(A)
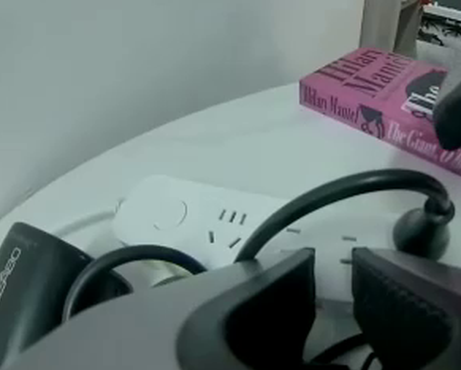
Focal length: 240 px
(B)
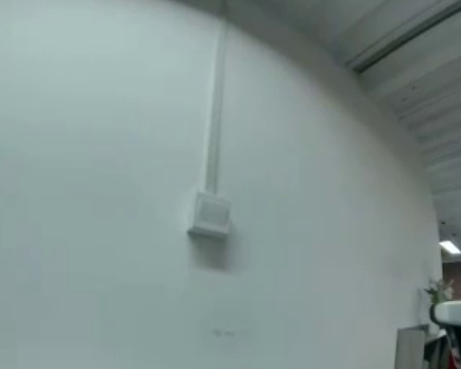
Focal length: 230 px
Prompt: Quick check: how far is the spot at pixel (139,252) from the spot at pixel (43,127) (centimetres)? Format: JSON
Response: {"estimate_cm": 34}

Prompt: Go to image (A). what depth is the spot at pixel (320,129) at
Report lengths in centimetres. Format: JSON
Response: {"estimate_cm": 22}

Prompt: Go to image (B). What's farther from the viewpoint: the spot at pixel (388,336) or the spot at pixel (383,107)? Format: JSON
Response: {"estimate": "spot at pixel (383,107)"}

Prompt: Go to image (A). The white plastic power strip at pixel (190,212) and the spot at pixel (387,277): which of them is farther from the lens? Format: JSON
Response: {"estimate": "white plastic power strip at pixel (190,212)"}

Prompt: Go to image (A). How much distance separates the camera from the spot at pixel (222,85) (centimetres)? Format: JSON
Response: {"estimate_cm": 38}

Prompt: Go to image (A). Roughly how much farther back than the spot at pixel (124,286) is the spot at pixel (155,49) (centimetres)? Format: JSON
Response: {"estimate_cm": 13}

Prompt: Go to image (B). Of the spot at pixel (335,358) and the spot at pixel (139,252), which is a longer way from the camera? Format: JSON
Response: {"estimate": "spot at pixel (335,358)"}

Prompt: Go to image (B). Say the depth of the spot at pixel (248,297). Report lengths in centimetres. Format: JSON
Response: {"estimate_cm": 51}

